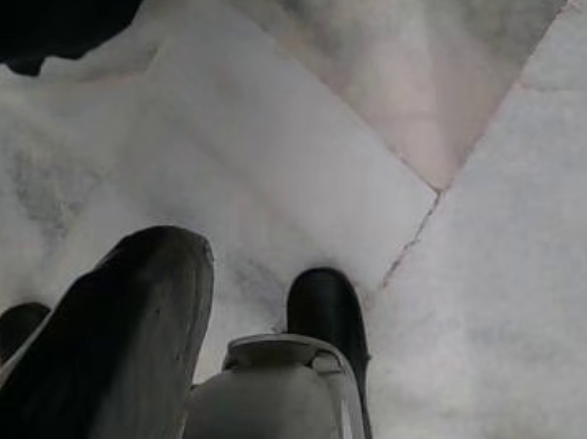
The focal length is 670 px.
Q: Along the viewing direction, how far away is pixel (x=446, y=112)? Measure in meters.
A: 0.631
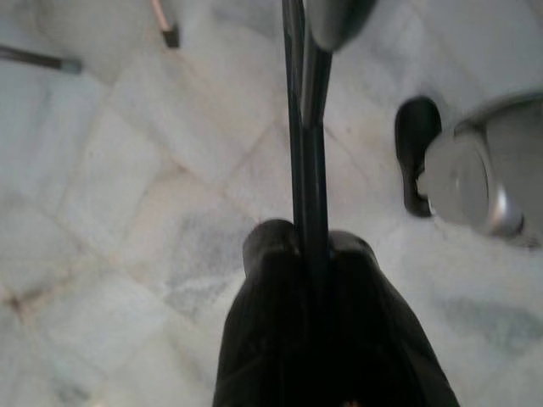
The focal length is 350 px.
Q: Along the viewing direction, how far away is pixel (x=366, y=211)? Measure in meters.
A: 0.602
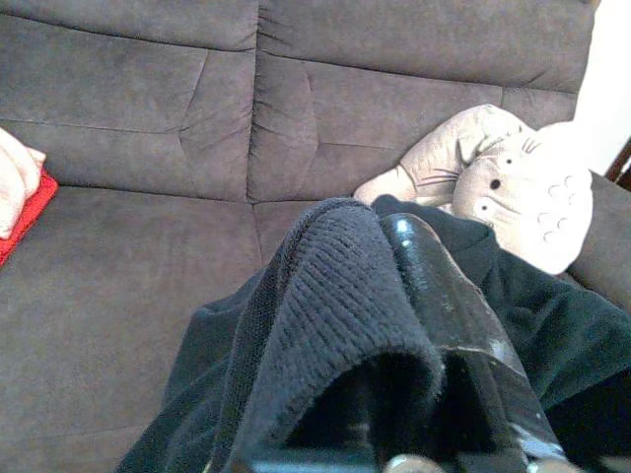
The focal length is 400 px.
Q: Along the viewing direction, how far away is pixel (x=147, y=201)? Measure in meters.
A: 0.808
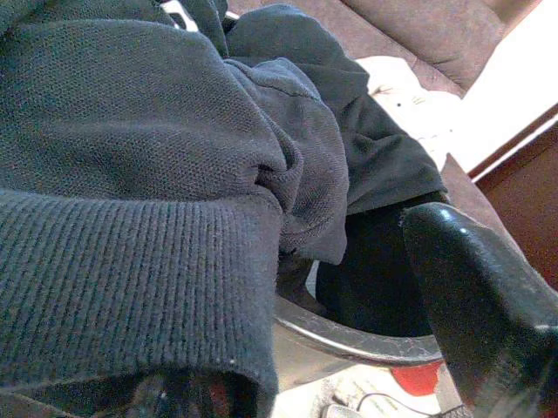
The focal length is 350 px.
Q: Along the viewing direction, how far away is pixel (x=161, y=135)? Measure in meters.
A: 0.079
